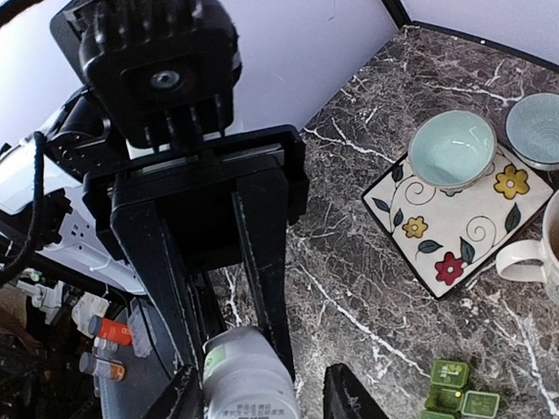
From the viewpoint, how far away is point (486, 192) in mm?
384

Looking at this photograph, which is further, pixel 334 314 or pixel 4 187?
pixel 334 314

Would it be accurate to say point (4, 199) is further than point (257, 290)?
Yes

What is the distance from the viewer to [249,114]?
0.69 metres

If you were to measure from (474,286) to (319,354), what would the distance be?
0.23m

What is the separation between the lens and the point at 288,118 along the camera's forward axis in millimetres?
734

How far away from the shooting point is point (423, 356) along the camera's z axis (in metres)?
0.35

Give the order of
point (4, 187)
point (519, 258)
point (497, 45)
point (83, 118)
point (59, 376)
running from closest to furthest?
1. point (83, 118)
2. point (519, 258)
3. point (4, 187)
4. point (497, 45)
5. point (59, 376)

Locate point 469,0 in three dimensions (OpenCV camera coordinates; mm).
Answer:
(350, -377, 460)

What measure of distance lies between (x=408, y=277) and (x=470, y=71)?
374 millimetres

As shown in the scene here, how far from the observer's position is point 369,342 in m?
0.41

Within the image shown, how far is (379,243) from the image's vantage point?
467 mm

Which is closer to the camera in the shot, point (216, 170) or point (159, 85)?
point (159, 85)

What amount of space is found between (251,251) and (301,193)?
0.169ft

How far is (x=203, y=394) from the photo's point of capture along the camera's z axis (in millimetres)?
87

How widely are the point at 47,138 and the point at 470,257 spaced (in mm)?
450

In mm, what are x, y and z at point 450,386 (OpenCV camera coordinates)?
(186, 189, 296)

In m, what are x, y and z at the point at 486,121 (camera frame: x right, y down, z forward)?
(0.262, -0.110, 0.358)

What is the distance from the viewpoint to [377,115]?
58.5 cm

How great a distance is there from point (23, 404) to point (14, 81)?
126.30 inches

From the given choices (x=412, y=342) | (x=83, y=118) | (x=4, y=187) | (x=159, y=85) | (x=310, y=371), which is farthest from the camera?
(x=310, y=371)

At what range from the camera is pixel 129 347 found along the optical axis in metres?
0.73

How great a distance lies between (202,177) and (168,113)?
4.2cm
